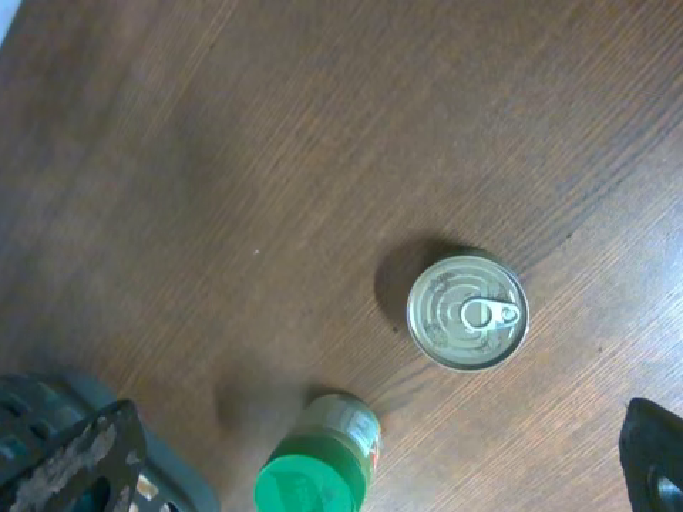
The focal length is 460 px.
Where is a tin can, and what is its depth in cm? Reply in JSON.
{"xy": [467, 307], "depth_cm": 29.1}
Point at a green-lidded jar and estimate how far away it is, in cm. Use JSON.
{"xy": [315, 475], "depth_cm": 27.4}
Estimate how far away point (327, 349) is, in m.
0.35
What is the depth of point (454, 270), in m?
0.29
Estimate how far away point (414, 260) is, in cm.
32.4
